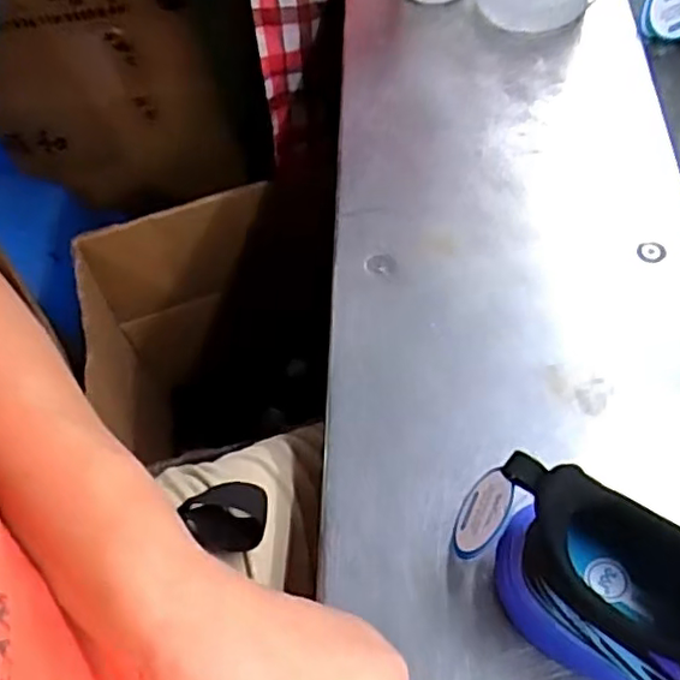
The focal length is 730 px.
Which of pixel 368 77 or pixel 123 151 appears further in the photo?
pixel 123 151

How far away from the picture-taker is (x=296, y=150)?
0.891 meters

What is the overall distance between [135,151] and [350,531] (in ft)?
3.613

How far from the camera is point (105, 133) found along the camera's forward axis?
1.311m

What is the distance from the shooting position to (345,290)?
47.5 centimetres

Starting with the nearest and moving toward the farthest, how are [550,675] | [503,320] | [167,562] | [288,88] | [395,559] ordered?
[167,562], [550,675], [395,559], [503,320], [288,88]

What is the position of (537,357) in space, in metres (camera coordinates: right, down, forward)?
(0.118, 0.011, 0.431)

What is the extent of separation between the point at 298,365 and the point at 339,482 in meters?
0.636

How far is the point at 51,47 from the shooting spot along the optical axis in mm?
1198

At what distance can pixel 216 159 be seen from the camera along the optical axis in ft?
4.283

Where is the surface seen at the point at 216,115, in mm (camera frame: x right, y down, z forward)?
(-207, -375, 1246)

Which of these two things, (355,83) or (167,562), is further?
(355,83)

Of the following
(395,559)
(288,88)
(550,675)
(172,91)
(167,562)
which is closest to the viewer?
(167,562)

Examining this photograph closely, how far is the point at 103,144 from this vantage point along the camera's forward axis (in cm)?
132.1

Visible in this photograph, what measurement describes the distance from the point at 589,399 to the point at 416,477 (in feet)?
0.364

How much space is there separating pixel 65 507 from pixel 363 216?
1.088ft

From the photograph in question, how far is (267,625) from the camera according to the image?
21.5cm

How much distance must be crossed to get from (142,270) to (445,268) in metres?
0.540

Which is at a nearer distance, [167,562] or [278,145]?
[167,562]

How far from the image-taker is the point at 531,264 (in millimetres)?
477

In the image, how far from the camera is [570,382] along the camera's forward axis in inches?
16.52

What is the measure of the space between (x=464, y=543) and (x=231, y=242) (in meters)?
0.638

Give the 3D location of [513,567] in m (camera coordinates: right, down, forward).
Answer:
(0.082, 0.108, 0.337)
